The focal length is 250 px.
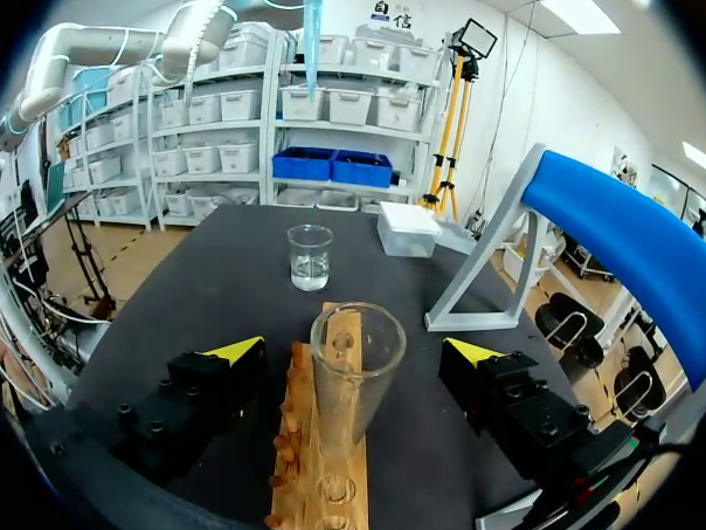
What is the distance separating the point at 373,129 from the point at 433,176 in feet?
1.893

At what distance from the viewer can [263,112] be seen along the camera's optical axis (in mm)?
1393

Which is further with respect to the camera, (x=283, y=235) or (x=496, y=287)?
(x=283, y=235)

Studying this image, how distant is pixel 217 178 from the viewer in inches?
64.96

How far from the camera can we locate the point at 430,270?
0.453 meters

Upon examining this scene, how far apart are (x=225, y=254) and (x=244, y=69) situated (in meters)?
1.618

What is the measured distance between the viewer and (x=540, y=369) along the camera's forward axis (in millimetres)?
260

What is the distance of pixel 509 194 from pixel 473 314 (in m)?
0.189

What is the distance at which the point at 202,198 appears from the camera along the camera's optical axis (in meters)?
1.697

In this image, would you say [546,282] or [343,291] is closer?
[343,291]

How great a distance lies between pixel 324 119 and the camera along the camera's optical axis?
59.99 inches

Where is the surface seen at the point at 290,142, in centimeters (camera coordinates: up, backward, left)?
(110.8, -199.3, 57.2)

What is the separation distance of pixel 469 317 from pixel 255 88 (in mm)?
2292

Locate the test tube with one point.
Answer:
[358,372]

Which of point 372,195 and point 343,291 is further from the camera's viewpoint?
point 372,195

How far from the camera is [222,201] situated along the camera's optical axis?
1.746 m

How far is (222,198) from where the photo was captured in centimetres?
174.6

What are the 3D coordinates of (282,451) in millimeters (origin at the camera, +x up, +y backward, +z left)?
(-132, -133, 50)
